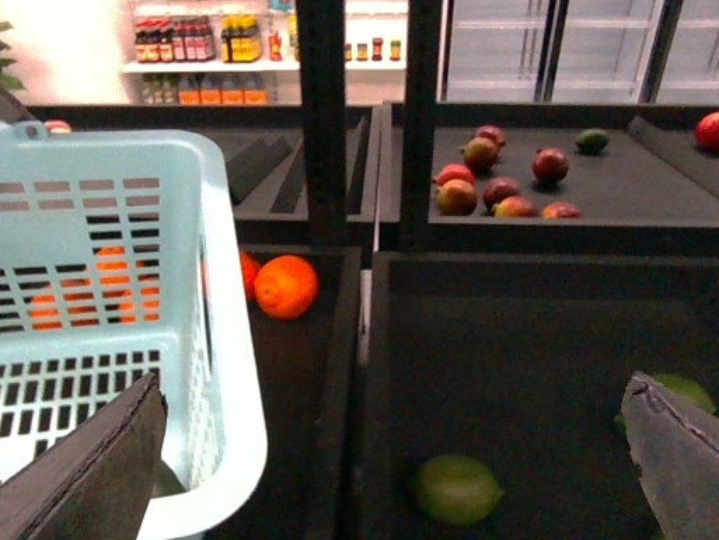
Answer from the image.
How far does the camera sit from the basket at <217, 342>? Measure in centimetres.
26.6

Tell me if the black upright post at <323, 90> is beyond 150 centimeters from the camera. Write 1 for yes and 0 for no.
0

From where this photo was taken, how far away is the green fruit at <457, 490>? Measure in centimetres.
52.2

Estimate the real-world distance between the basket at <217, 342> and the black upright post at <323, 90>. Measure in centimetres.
44.1

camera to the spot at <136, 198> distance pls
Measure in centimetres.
40.4

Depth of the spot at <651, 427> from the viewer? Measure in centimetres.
9.4

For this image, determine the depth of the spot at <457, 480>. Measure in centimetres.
52.8

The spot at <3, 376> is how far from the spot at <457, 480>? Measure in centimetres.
40.7

